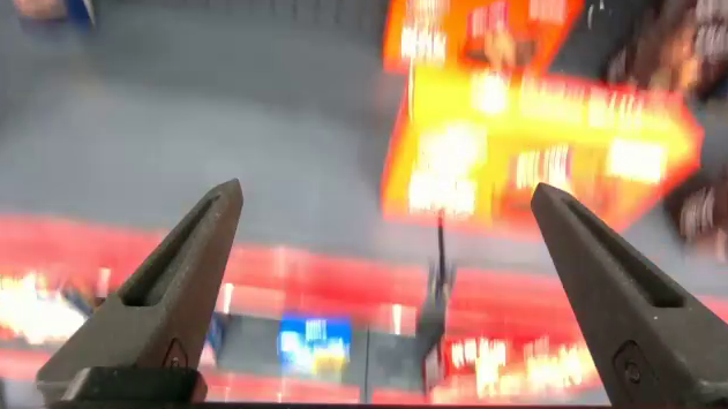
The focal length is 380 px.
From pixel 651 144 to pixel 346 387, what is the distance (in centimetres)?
53.5

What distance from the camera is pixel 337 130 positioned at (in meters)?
0.336

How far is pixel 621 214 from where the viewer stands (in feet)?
0.867

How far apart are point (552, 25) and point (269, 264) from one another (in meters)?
0.345

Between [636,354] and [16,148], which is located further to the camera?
[16,148]

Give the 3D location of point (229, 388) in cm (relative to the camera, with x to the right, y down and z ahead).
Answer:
(-20.9, 28.6, 57.9)

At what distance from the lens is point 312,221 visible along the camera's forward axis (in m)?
0.274

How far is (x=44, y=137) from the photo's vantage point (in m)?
0.292

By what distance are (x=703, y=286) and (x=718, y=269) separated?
0.094ft

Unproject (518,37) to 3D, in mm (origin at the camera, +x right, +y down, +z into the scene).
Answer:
(154, -168, 375)

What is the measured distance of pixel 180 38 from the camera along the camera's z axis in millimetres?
387

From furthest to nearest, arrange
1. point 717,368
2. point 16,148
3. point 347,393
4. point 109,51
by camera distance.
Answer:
1. point 347,393
2. point 109,51
3. point 16,148
4. point 717,368

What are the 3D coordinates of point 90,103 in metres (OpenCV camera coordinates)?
(-0.234, -0.087, 0.319)

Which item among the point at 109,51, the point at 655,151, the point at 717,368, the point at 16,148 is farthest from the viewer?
the point at 109,51

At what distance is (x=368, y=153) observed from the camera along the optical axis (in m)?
0.323

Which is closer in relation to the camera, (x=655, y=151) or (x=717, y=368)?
(x=717, y=368)

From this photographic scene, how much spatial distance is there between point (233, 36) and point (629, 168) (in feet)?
1.251

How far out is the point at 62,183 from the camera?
0.880 feet

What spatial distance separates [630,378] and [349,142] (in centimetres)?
27.5

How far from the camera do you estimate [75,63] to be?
1.132 ft

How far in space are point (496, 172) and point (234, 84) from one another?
0.254 m

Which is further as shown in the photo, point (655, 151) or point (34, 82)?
point (34, 82)

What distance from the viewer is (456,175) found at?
9.91 inches
